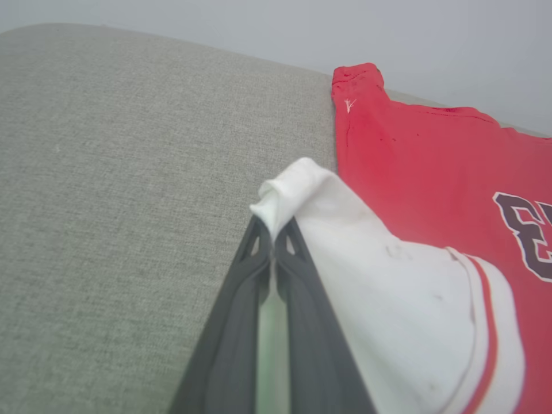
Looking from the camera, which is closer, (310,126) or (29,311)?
(29,311)

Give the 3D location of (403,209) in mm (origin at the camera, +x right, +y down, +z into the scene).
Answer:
(91, 2, 199)

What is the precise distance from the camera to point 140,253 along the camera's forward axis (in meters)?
0.146

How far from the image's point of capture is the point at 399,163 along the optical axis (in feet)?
0.782

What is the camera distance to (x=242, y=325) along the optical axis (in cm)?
6.3

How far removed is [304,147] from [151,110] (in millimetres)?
125

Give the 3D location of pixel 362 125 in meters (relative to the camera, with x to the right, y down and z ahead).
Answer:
(0.080, -0.076, 0.259)

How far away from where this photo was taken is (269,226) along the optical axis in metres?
0.088

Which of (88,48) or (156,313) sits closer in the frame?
(156,313)

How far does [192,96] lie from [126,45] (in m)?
0.132

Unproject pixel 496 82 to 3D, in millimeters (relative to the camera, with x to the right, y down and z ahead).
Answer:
(423, -239, 511)

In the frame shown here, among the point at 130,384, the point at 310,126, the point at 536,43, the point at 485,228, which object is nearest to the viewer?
the point at 130,384

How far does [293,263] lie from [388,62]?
1.798 feet

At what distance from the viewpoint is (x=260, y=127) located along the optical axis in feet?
0.766

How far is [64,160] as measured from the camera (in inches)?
6.84

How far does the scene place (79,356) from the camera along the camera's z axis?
11.6cm

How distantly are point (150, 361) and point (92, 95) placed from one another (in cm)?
20.9

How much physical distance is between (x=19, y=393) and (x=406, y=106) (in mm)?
383

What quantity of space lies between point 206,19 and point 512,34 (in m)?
0.531

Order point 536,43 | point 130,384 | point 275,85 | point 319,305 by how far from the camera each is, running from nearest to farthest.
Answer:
point 319,305, point 130,384, point 275,85, point 536,43

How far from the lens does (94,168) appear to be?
174mm

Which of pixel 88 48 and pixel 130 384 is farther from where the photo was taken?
pixel 88 48

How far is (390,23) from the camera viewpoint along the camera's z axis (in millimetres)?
457
